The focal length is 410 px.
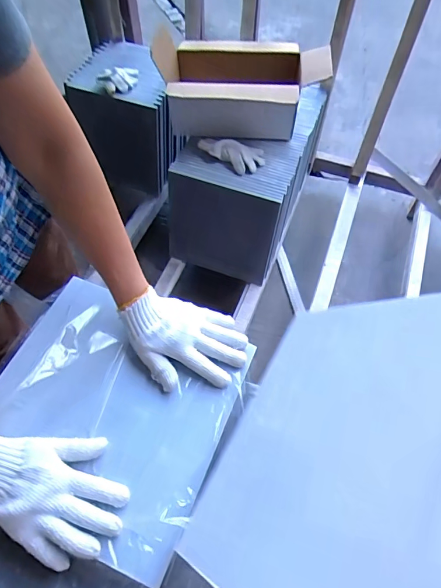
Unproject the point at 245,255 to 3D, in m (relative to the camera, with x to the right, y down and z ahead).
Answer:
(0.074, -0.112, 1.190)

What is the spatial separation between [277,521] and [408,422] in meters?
0.139

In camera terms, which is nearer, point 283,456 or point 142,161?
point 283,456

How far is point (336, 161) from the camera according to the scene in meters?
1.598

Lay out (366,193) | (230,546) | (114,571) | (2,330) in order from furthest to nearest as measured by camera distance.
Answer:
(366,193) → (2,330) → (114,571) → (230,546)

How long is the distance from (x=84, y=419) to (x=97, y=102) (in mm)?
1173

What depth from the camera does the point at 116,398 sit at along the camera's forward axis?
520 millimetres

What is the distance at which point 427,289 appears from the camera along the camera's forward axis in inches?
63.15

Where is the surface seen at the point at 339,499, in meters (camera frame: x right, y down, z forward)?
(0.096, 0.166, 0.328)

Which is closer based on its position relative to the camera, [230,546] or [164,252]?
[230,546]

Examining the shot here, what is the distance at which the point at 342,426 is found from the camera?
0.376 meters

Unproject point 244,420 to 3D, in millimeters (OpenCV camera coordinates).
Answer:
(27, 147, 473)

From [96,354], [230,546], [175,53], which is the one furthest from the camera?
[175,53]

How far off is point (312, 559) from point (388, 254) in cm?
139.8

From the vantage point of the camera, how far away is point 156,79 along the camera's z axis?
4.297ft

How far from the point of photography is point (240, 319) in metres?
1.202

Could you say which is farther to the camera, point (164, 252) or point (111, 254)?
point (164, 252)

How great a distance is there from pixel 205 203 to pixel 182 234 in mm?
149

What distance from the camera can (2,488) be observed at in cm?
44.3

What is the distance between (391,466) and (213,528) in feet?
0.618

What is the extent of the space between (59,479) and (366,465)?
1.079ft

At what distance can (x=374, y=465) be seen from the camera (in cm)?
33.0

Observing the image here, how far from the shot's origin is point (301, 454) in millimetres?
382
